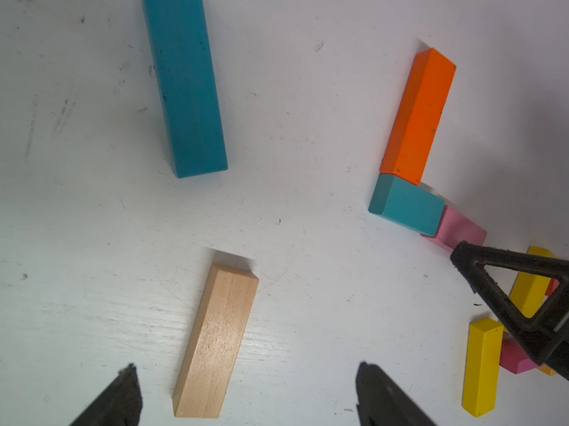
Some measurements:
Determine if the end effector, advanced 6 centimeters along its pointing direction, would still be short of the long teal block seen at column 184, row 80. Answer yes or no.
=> yes
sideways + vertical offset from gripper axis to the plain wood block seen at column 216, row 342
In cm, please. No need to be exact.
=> In the end effector's frame, pointing the fingers straight at the plain wood block seen at column 216, row 342 calls for a shift of 2 centimeters left and 5 centimeters down.
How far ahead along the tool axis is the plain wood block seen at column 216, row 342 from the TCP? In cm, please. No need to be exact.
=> The plain wood block seen at column 216, row 342 is 6 centimeters ahead.
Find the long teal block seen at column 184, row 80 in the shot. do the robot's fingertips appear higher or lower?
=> In the shot, the robot's fingertips appear lower than the long teal block seen at column 184, row 80.
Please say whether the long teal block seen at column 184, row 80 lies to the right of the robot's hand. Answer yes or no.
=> no
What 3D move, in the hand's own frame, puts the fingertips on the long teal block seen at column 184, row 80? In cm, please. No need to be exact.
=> Using the gripper's own axes, the move from the fingertips to the long teal block seen at column 184, row 80 is 4 centimeters left, 8 centimeters up and 10 centimeters forward.
